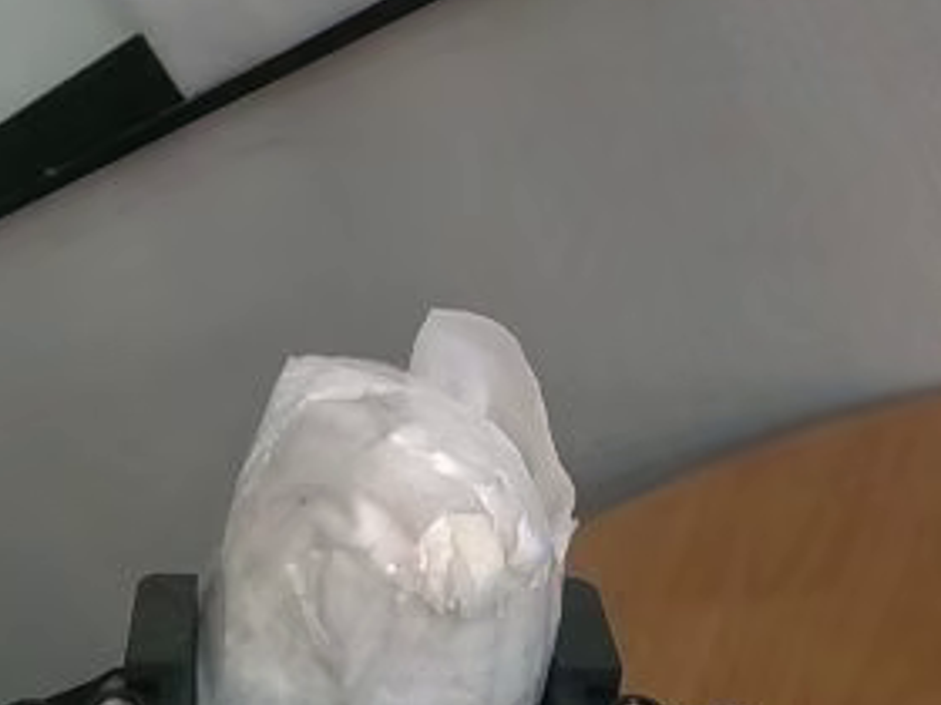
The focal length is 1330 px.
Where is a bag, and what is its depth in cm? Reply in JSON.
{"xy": [388, 579], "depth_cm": 14.7}
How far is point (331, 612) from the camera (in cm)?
14.9
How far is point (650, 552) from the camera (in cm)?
56.3
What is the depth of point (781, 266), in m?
0.565
